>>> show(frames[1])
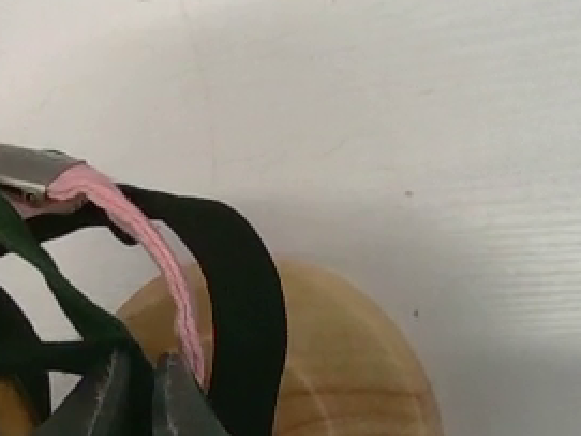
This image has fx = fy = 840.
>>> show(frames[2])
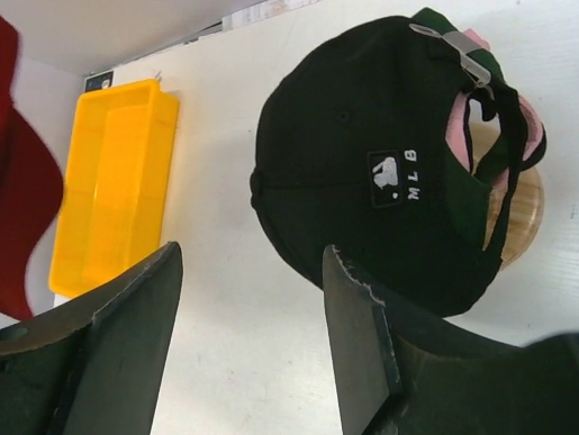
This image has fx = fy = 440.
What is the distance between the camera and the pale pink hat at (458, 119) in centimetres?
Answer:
About 23.0 centimetres.
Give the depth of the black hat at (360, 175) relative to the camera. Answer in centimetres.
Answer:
About 23.3 centimetres.
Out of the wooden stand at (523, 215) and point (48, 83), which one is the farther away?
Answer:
Point (48, 83).
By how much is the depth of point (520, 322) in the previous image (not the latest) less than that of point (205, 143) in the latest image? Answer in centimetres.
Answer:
36.9 centimetres.
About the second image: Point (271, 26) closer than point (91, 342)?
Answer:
No.
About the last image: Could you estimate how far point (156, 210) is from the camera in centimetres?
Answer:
About 70.1 centimetres.
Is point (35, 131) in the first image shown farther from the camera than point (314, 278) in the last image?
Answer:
Yes.
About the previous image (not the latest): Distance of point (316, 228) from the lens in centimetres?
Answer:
About 34.2 centimetres.
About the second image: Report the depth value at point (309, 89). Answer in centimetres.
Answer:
About 25.0 centimetres.
